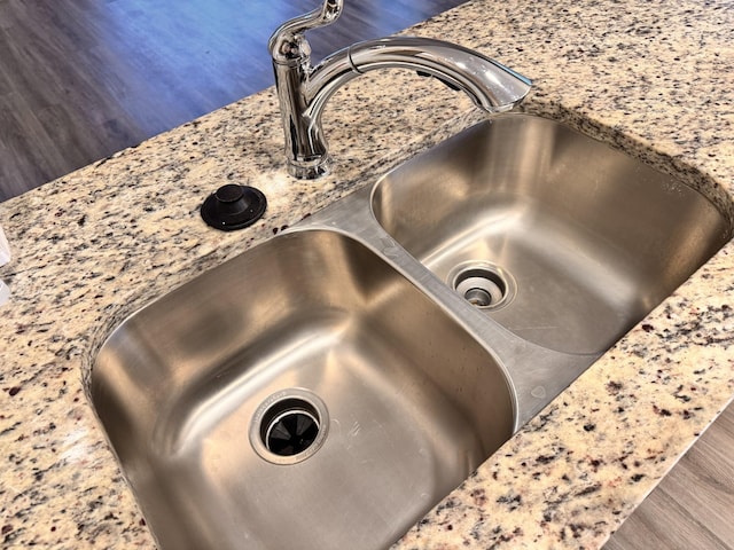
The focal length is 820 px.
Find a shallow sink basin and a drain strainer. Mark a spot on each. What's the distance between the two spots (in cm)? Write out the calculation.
Shallow sink basin: pixel (547, 228), depth ≈ 119.3 cm
Drain strainer: pixel (289, 426), depth ≈ 103.8 cm
Gap across the image ≈ 44.4 cm
Depth gap = 119.3 − 103.8 = 15.5 cm
Distance = √(gap across the image² + depth gap²) = √(44.4² + 15.5²) = 47.0 cm
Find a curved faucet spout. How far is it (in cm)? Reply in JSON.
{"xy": [424, 62], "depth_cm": 88.1}
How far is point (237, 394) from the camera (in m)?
1.05
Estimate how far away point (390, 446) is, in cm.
100.6
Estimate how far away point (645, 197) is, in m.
1.08
